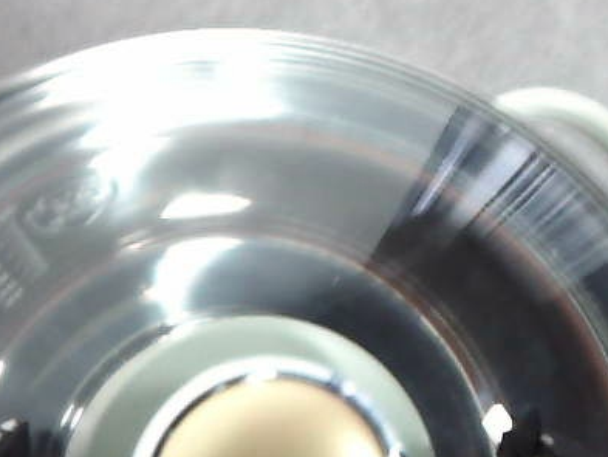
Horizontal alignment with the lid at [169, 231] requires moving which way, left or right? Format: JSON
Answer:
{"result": "left"}
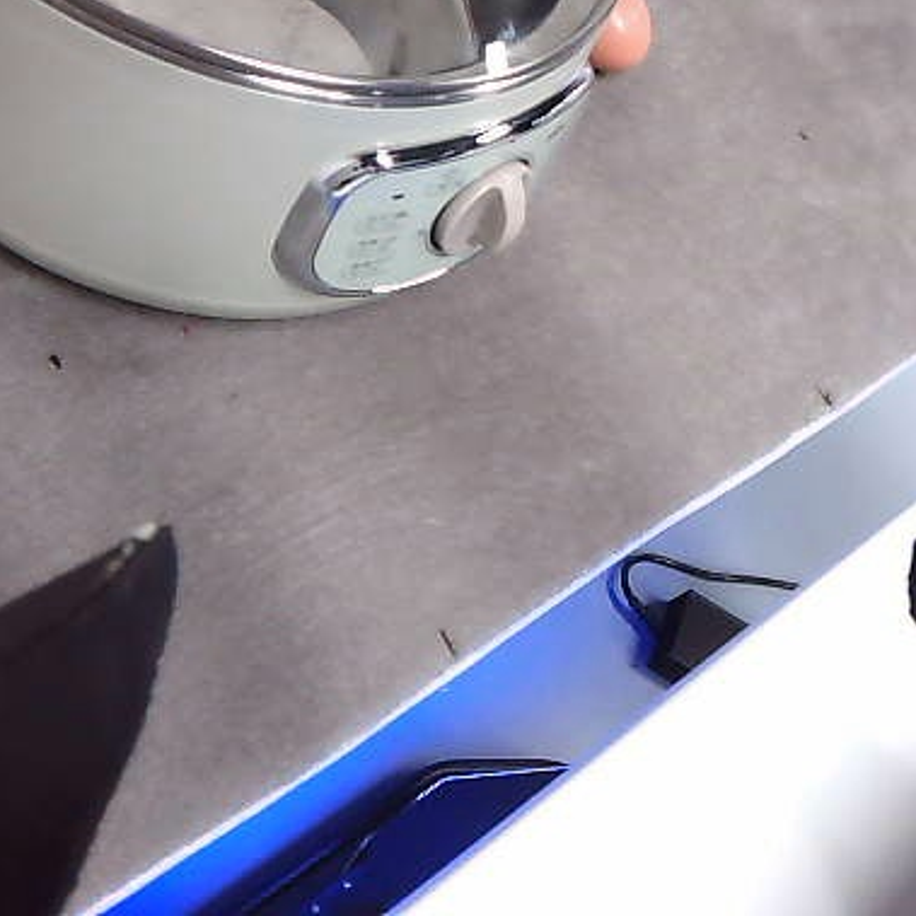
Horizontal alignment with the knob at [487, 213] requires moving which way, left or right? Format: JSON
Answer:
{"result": "left"}
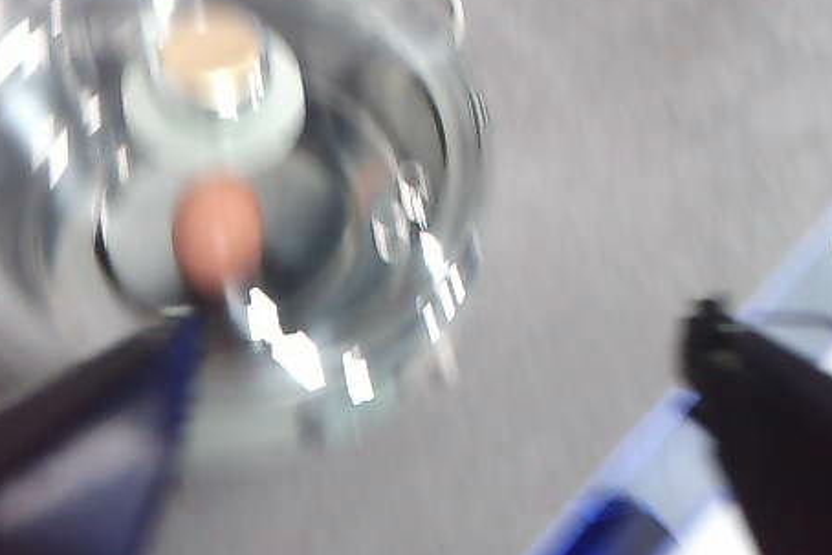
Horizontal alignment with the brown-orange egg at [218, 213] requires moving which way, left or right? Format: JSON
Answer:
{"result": "left"}
